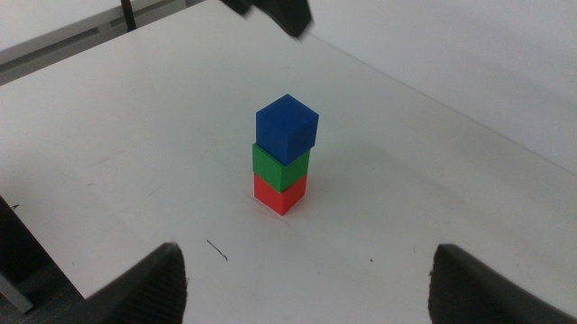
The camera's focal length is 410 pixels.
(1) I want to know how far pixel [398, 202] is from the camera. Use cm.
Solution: 56.8 cm
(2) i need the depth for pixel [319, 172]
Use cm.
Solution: 59.3 cm
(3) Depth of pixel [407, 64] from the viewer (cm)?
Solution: 73.2 cm
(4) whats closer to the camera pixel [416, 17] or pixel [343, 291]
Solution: Pixel [343, 291]
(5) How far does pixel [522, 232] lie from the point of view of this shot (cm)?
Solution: 55.2 cm
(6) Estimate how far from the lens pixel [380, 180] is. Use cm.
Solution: 59.1 cm
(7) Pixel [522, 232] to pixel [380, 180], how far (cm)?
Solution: 19.9 cm
